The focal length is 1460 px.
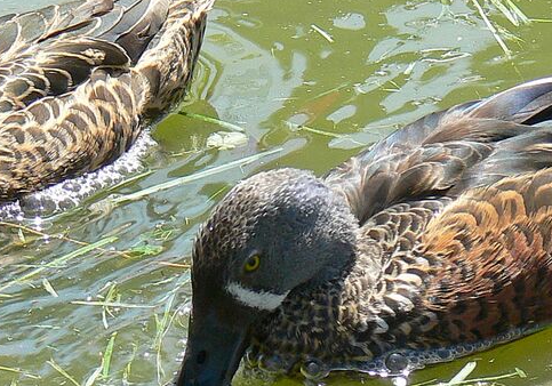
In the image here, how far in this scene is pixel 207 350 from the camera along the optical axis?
17.3ft

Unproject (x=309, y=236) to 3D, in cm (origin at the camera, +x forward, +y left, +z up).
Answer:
(544, -12, -16)

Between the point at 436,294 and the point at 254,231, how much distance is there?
744 mm

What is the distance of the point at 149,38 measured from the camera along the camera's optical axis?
24.9 ft

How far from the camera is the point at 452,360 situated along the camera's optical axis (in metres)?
5.56

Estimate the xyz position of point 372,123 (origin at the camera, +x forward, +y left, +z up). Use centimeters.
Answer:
(697, -46, 33)

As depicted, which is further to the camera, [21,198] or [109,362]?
[21,198]

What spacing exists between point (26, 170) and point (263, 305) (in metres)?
1.84

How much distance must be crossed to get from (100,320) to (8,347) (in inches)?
14.6

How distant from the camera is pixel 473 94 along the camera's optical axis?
711 cm

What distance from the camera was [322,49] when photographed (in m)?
7.63

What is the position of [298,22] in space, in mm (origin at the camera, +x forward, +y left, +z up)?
(7915, -124, 928)

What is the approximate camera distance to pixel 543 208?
5.64 metres

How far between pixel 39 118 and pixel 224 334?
212 centimetres

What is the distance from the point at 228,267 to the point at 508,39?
9.17 feet

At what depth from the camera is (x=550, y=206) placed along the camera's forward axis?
5655 millimetres

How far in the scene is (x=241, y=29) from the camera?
8.07 meters

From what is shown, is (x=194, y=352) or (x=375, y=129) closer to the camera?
(x=194, y=352)

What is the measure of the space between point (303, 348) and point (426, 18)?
2.79 metres

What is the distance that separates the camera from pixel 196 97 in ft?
25.3
